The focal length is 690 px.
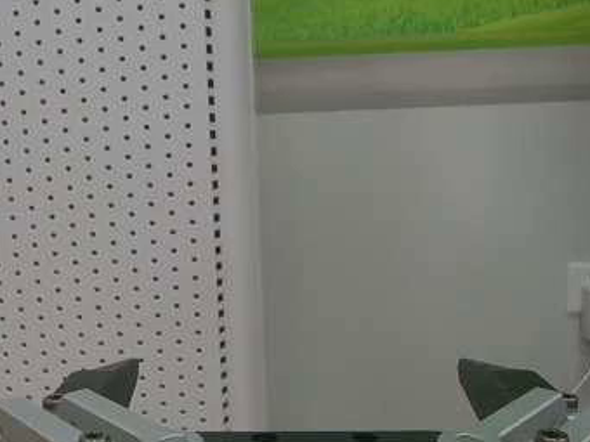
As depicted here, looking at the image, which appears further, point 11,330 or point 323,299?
point 323,299

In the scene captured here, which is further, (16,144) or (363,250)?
(363,250)

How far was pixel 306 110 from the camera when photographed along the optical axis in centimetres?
107.4

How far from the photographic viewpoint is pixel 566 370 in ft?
3.754

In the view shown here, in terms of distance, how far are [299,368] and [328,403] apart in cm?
7.9

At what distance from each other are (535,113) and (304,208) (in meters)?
0.387

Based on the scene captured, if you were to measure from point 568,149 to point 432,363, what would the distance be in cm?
40.4

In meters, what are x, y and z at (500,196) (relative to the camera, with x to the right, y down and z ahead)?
(0.324, -0.038, 1.097)

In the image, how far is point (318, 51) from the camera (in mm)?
1059

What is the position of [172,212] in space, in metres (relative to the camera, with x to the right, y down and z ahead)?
(-0.102, -0.007, 0.568)

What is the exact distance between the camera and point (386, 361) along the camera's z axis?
1.144m

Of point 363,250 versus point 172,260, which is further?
point 363,250

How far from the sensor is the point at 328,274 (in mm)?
1119

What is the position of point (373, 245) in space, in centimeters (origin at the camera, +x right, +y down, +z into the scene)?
(12.6, 3.9, 111.1)

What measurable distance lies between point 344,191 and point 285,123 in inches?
5.60

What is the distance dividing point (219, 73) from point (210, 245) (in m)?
0.142

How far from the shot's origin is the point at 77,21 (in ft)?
1.775

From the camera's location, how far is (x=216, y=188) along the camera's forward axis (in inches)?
22.54

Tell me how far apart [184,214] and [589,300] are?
78.4 cm

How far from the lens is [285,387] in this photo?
115.0cm

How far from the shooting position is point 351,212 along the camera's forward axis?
3.615 ft
